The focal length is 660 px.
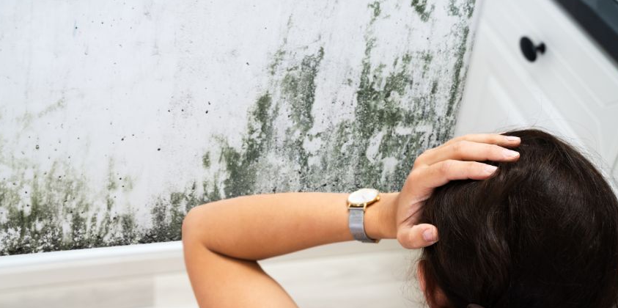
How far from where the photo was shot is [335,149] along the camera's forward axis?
1817 mm

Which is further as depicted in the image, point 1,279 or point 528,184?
point 1,279

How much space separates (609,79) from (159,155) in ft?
3.41

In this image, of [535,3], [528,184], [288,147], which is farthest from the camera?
[288,147]

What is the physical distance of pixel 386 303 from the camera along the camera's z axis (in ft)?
5.98

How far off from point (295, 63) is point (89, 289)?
0.79 meters

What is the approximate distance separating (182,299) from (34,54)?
728 mm

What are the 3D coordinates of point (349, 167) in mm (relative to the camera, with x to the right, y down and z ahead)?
(114, 39, 1870)

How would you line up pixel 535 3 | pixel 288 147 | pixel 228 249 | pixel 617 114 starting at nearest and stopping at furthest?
pixel 228 249
pixel 617 114
pixel 535 3
pixel 288 147

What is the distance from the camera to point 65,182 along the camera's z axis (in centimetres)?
162

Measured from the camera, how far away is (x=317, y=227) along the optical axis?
3.09 feet

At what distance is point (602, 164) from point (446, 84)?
590mm

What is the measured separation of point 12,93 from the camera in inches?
56.9

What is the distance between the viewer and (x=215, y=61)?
155 centimetres

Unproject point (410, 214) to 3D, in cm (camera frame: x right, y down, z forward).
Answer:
(12, 7, 80)

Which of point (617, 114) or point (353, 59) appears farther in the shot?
point (353, 59)

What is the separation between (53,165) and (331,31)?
0.74m

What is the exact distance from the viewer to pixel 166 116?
160 centimetres

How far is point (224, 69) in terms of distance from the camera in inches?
61.9

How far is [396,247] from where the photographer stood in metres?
1.97

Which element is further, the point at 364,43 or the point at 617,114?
the point at 364,43

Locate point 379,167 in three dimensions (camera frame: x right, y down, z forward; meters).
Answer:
(0.20, 0.04, 1.90)

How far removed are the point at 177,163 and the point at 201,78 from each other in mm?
247
